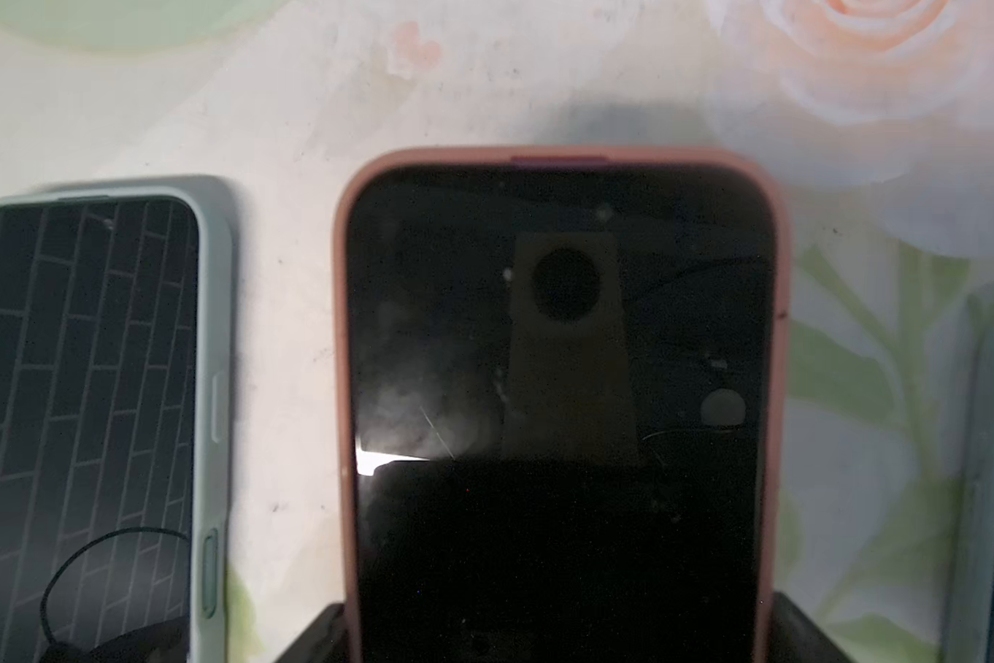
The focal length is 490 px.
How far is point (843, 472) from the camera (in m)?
0.130
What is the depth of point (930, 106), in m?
0.138
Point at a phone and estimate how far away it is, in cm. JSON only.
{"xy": [571, 564], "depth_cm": 8.1}
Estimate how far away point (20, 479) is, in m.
0.134
